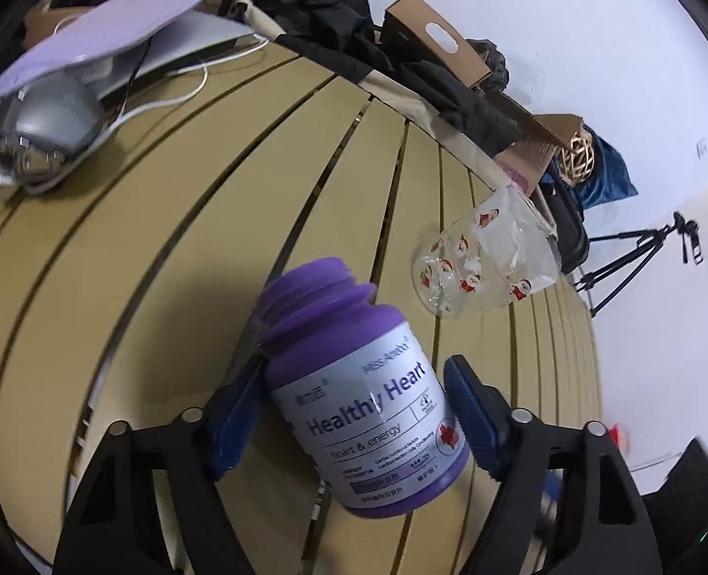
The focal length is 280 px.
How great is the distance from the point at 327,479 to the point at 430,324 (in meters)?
0.132

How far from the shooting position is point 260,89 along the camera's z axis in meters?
0.206

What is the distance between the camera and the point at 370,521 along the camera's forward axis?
0.379 ft

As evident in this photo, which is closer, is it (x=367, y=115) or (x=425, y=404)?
(x=425, y=404)

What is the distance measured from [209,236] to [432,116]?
362 millimetres

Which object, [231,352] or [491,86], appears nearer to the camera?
[231,352]

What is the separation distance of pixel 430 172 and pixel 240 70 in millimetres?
232

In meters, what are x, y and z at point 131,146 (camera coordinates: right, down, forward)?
(-0.142, -0.090, 0.122)

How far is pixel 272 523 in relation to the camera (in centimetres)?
9.4

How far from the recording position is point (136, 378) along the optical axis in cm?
9.1

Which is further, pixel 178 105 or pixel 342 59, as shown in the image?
pixel 342 59

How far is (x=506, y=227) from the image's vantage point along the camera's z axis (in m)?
0.141

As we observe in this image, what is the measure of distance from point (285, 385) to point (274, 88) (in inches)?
10.32

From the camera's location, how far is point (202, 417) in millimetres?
70

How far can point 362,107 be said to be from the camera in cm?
28.2

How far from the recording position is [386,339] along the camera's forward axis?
0.091 meters

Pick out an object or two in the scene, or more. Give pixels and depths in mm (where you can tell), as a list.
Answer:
- tripod [651, 243]
- slatted tan table [173, 266]: 119 mm
- lilac sheet [95, 31]

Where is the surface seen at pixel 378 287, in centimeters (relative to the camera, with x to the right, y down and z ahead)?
(1.6, 0.0, 18.3)
